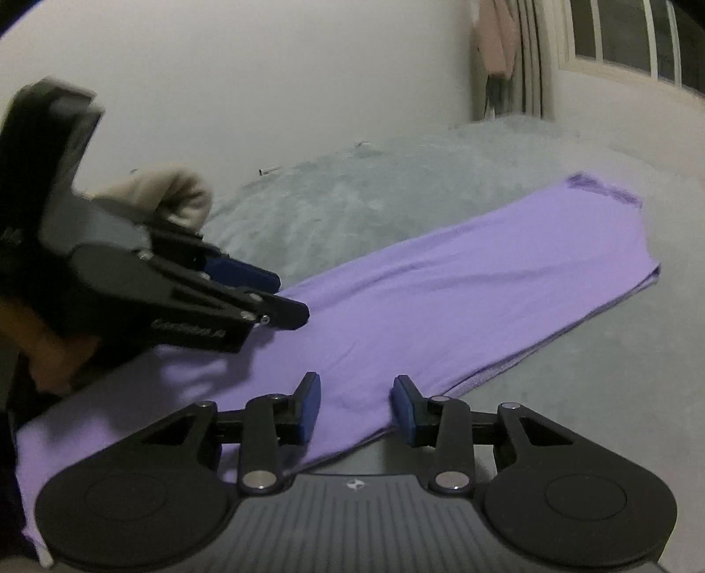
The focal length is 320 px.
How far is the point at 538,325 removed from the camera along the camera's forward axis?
18.5 centimetres

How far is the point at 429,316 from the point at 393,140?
1.959ft

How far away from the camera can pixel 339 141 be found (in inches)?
53.21

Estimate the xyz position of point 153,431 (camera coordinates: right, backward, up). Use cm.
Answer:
(-5.1, -6.7, -3.3)

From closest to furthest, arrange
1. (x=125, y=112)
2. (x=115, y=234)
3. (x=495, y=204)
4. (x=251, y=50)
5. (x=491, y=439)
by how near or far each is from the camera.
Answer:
1. (x=491, y=439)
2. (x=115, y=234)
3. (x=495, y=204)
4. (x=125, y=112)
5. (x=251, y=50)

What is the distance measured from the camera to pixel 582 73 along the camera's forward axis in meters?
1.449

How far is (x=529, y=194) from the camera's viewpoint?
0.373 m

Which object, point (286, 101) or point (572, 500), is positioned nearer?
point (572, 500)

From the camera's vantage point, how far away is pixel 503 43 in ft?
4.840

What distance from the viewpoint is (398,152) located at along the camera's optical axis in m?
0.561

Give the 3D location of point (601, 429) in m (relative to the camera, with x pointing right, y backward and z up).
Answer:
(0.129, -0.126, -0.066)

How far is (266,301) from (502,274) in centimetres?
16.8

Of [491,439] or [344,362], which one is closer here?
[491,439]

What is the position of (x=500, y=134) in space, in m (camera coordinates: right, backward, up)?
(0.394, -0.742, 0.456)

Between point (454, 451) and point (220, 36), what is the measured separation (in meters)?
1.262

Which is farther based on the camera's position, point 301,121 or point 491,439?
point 301,121

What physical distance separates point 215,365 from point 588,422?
0.218 metres

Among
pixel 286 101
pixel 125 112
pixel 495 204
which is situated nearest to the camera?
pixel 495 204

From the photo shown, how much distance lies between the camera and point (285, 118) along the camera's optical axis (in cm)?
111.0

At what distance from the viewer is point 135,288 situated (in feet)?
0.382

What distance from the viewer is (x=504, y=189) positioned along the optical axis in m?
0.387

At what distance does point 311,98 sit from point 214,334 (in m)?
1.326

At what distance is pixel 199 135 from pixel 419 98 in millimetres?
1310
